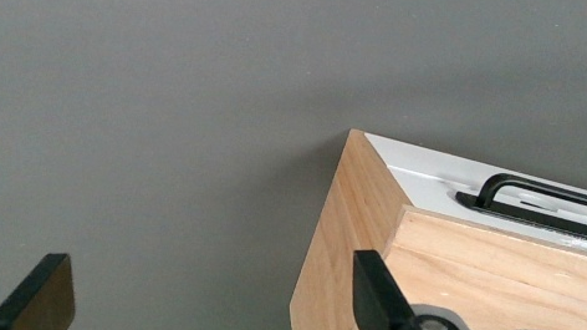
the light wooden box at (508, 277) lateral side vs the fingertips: Right.
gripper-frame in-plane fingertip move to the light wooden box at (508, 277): 21.9cm to the right / 9.6cm down.
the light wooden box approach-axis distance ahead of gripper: 20.9cm.
